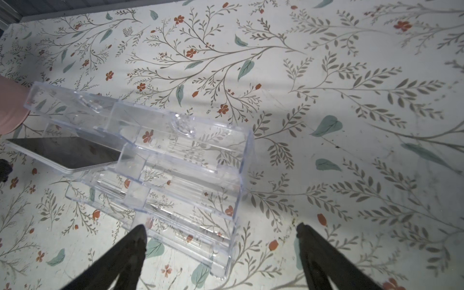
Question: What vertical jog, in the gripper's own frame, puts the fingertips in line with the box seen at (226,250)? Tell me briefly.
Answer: The gripper should go 74 millimetres down.

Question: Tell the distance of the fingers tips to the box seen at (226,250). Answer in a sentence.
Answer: From the fingertips, the distance to the box seen at (226,250) comes to 82 millimetres.

